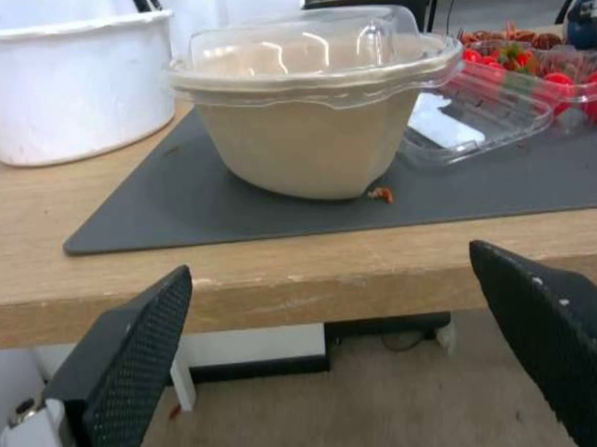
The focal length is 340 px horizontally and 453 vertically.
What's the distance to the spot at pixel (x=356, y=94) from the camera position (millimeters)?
It's 154mm away.
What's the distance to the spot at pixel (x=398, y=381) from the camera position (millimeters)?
It's 1060mm away.
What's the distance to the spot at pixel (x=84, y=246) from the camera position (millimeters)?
It's 215mm away.
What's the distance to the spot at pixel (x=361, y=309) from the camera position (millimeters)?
It's 176mm away.
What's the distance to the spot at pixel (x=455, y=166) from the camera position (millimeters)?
It's 238mm away.
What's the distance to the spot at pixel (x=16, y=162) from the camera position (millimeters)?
It's 342mm away.
